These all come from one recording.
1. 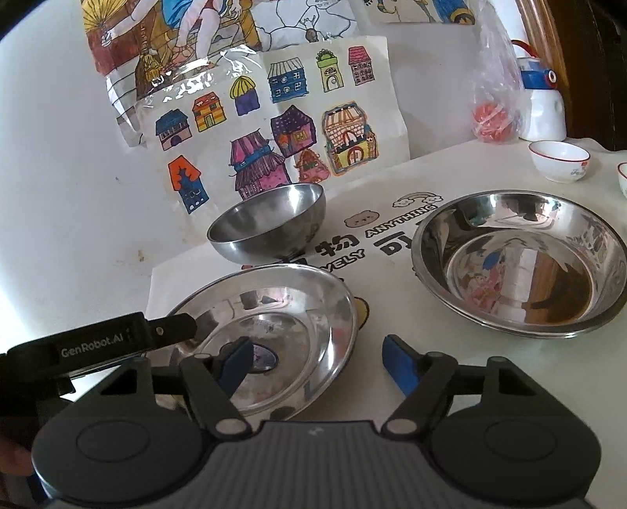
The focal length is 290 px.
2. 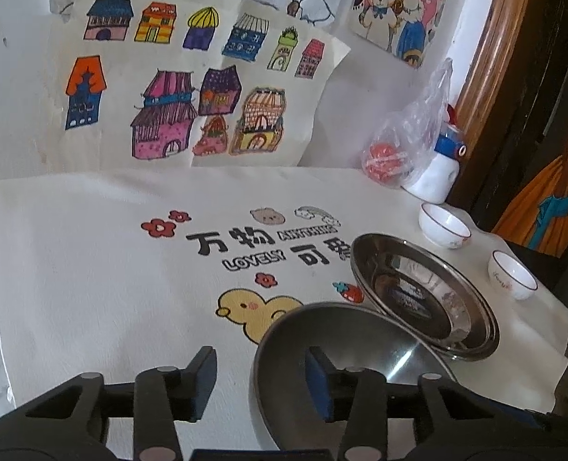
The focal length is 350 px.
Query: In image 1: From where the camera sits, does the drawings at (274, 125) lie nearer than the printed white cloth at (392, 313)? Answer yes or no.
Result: No
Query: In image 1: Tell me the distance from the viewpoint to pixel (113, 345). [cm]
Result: About 11.9 cm
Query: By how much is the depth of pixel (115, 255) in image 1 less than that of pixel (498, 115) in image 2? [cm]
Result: 29.4 cm
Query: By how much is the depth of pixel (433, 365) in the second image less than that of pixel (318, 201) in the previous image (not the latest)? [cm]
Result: 8.0 cm
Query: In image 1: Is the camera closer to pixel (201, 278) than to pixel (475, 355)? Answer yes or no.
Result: No
